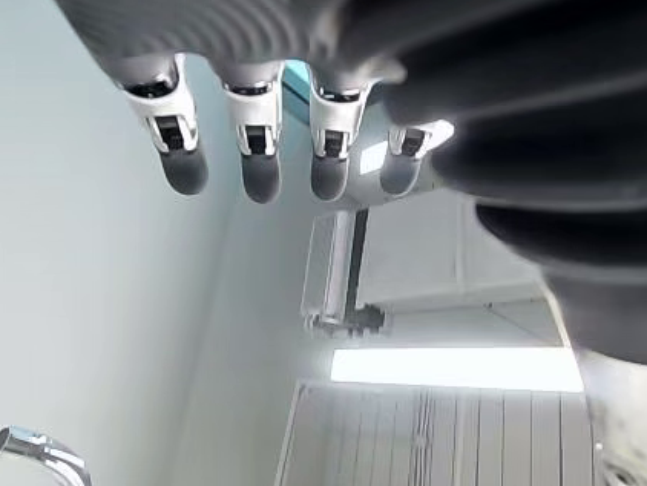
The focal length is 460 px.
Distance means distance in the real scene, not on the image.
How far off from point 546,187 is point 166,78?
0.092 meters

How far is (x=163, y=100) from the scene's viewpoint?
0.425ft

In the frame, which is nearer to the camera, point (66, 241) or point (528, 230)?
point (528, 230)

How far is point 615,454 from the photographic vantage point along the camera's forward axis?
0.090 meters

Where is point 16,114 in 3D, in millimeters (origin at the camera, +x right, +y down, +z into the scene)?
(-930, -393, 1523)

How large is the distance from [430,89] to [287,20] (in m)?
0.021

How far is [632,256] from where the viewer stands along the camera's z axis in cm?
5.9

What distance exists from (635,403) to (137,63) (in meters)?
0.115

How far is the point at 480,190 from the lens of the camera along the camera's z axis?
0.066m

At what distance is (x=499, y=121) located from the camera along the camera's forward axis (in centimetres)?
6.1

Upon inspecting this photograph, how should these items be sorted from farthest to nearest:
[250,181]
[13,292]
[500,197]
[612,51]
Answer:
[13,292] > [250,181] > [500,197] > [612,51]

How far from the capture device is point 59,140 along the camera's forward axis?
1596 mm

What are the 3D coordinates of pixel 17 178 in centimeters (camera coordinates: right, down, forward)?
(-91.8, -19.5, 151.1)

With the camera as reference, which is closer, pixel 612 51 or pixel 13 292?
pixel 612 51

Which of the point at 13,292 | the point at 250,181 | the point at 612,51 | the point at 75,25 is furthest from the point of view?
the point at 13,292

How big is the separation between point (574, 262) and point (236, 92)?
114 millimetres

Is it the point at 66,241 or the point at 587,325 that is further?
the point at 66,241

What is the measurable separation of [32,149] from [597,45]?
1781 millimetres

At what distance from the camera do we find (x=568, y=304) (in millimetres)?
72

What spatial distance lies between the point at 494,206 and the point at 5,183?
172.3cm

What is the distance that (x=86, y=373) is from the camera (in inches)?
62.05

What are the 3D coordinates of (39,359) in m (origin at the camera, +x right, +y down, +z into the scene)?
(-0.851, 0.352, 1.500)

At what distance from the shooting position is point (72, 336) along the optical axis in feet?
5.123
